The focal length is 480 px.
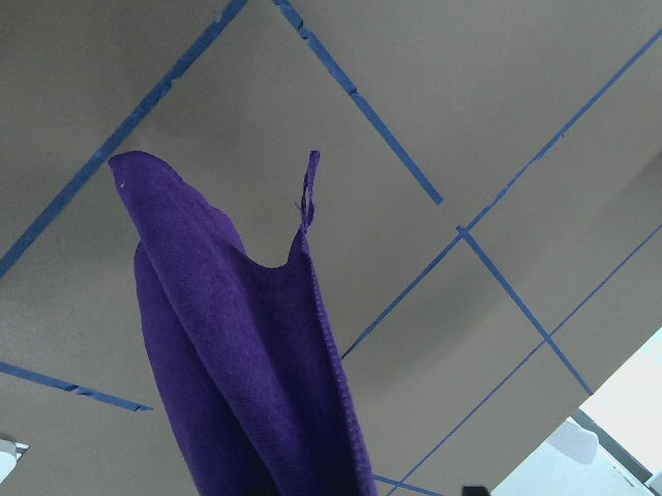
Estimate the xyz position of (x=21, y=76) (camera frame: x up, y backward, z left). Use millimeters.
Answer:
(119, -328, 213)

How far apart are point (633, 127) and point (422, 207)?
365 mm

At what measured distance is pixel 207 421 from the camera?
0.209 metres

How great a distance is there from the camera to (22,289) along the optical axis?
0.403 m

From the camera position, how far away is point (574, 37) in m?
0.544

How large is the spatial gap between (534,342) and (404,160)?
1.778ft

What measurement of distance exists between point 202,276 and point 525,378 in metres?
0.881

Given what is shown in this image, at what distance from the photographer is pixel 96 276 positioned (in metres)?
0.429

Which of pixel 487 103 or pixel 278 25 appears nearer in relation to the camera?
pixel 278 25

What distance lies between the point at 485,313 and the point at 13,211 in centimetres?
63.7

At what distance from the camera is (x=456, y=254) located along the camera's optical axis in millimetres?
649

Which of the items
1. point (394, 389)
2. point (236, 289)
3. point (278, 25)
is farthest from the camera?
point (394, 389)

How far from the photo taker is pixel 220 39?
1.228 feet

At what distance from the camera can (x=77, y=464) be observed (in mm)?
529

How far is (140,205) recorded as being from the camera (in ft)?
0.864

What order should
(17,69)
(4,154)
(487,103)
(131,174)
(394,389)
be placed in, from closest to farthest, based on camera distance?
1. (131,174)
2. (17,69)
3. (4,154)
4. (487,103)
5. (394,389)

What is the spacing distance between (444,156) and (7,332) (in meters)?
0.465

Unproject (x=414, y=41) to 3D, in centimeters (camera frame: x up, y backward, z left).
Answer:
(19.7, -45.3, -7.8)

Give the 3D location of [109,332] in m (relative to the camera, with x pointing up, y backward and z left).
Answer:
(-0.078, -0.463, 0.214)

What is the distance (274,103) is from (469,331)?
504 mm

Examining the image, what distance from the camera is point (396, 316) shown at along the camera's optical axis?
2.159 ft

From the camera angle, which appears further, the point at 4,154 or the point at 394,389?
the point at 394,389

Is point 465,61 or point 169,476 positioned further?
point 169,476
